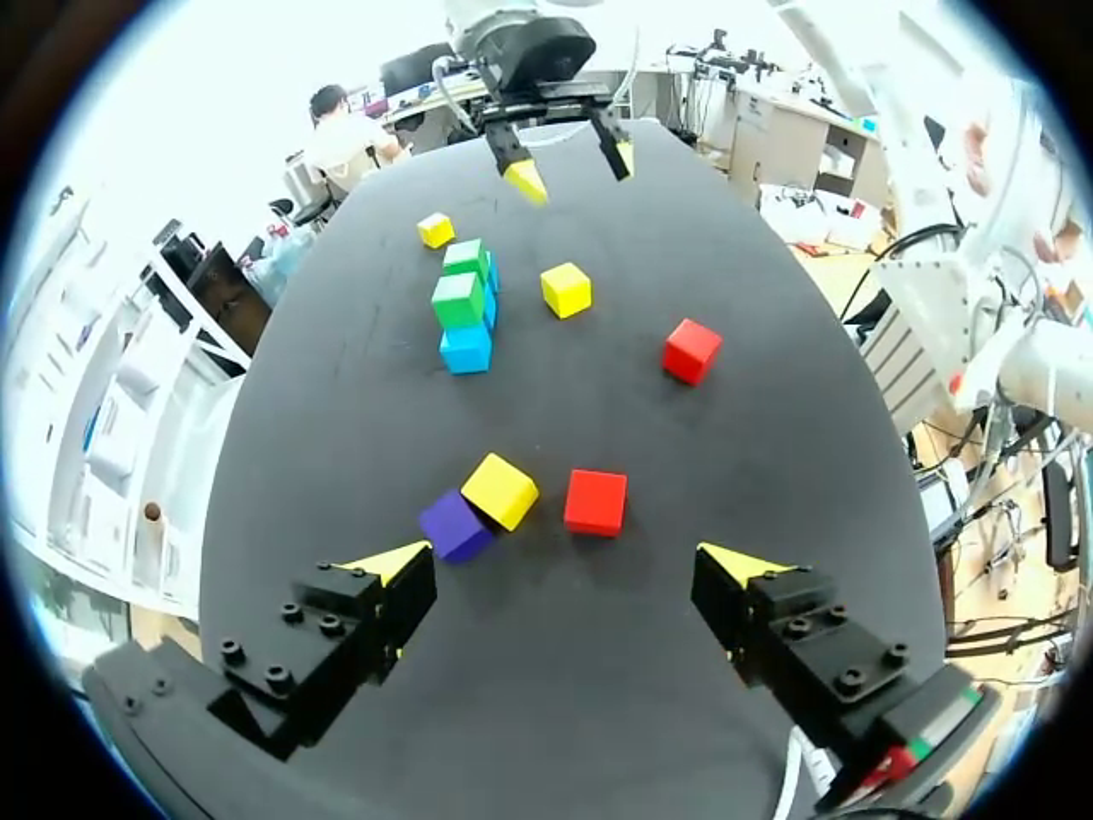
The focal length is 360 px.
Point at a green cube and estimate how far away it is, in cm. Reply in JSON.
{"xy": [456, 298], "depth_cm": 23.4}
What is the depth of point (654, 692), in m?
0.155
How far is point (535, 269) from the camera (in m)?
0.331
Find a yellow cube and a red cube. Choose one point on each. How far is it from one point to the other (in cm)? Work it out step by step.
Yellow cube: at (496, 487), depth ≈ 19.6 cm
Red cube: at (692, 345), depth ≈ 23.1 cm
Offset across the image ≈ 15.3 cm
Depth offset = 23.1 - 19.6 = 3.5 cm
Straight-line distance = √(offset across the image² + depth offset²) = √(15.3² + 3.5²) = 15.7 cm
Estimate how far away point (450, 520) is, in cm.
18.9
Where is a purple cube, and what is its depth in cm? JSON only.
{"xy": [450, 521], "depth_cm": 18.9}
